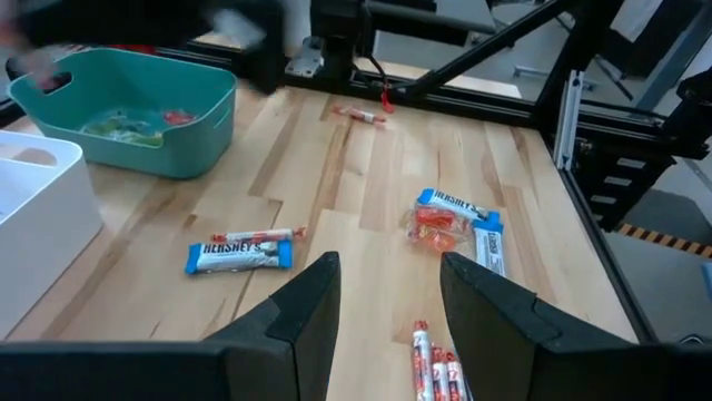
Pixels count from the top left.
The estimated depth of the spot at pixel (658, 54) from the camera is 3.06 m.
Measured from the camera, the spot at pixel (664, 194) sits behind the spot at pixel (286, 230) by 1.68 m.
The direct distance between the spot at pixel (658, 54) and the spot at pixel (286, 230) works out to 3.99 m.
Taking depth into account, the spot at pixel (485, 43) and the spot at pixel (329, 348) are 0.56 m apart.
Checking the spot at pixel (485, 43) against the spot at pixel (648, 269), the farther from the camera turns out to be the spot at pixel (648, 269).
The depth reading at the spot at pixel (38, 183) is 0.33 m.
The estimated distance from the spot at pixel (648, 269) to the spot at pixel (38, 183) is 2.02 m.
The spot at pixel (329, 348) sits 0.09 m from the camera.
